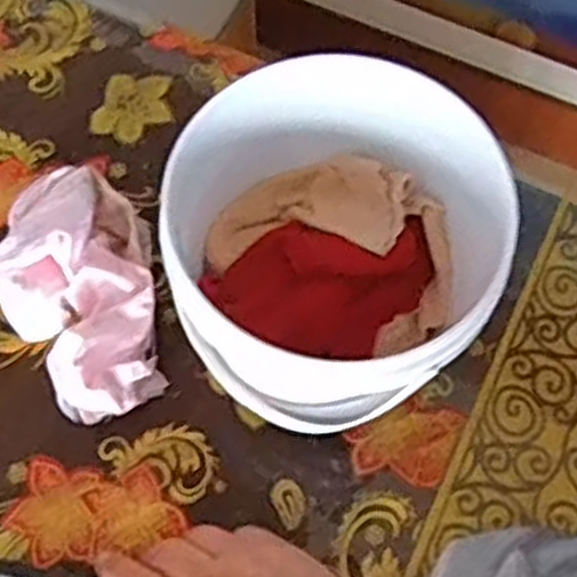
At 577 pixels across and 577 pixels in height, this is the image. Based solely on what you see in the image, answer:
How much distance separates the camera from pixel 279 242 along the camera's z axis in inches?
19.64

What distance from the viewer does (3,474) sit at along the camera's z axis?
20.52 inches

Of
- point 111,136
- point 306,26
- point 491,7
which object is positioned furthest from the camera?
point 306,26

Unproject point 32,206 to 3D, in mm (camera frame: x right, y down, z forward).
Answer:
(-156, -51, 563)

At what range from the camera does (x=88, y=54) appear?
634mm

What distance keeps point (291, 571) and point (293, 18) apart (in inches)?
46.03

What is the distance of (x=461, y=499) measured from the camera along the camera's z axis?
51.9 centimetres

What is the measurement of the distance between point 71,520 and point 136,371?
0.289 feet

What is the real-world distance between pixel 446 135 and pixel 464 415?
0.575ft

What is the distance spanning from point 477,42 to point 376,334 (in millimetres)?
947

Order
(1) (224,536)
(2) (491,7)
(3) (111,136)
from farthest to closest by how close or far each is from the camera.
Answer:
(2) (491,7), (3) (111,136), (1) (224,536)

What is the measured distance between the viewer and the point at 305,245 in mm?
499

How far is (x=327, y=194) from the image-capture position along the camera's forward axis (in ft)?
1.706

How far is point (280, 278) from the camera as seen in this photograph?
1.615 ft

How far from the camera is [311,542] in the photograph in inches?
20.00

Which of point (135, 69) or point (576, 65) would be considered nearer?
point (135, 69)

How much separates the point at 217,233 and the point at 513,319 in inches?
7.57

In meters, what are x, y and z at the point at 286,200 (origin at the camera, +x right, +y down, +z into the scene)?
(-0.001, -0.051, 0.530)

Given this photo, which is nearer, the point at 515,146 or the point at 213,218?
the point at 213,218

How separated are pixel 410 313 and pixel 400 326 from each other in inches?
0.62

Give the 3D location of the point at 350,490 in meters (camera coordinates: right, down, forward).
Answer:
(0.035, 0.113, 0.520)

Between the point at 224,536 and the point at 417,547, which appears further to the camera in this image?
the point at 417,547

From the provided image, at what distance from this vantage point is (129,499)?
51.8 centimetres
